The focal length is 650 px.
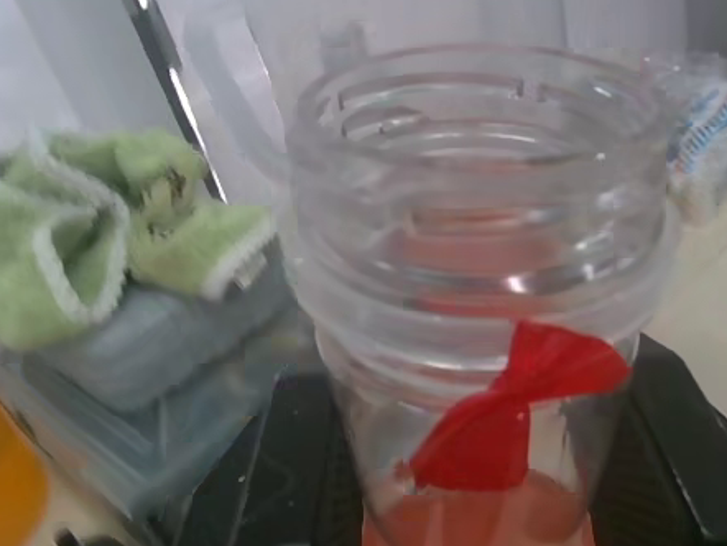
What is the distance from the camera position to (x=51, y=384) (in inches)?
14.05

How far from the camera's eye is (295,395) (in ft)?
0.228

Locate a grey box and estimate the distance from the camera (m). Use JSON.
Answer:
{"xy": [148, 385], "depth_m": 0.317}

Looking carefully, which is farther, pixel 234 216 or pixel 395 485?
pixel 234 216

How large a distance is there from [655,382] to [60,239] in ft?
0.992

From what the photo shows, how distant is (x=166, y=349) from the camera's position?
31.9 centimetres

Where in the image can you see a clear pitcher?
[372, 5]

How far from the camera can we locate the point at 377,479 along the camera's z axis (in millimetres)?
71

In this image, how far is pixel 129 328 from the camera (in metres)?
0.315

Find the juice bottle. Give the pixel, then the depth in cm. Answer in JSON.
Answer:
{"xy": [486, 434], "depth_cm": 6.1}

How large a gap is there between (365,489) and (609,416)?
28 millimetres

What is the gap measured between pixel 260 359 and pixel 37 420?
132 millimetres

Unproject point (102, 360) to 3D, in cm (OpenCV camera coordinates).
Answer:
(-12.1, 4.1, 31.0)

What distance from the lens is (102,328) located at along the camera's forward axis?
0.314 meters

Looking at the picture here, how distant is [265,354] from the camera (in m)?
0.343

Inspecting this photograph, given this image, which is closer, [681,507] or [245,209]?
[681,507]

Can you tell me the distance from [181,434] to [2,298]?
0.105 metres

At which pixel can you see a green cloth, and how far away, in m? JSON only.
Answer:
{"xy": [76, 242], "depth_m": 0.323}

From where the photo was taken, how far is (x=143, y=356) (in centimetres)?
31.5

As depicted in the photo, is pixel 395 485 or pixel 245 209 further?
pixel 245 209

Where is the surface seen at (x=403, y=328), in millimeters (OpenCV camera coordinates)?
(4, 5, 64)
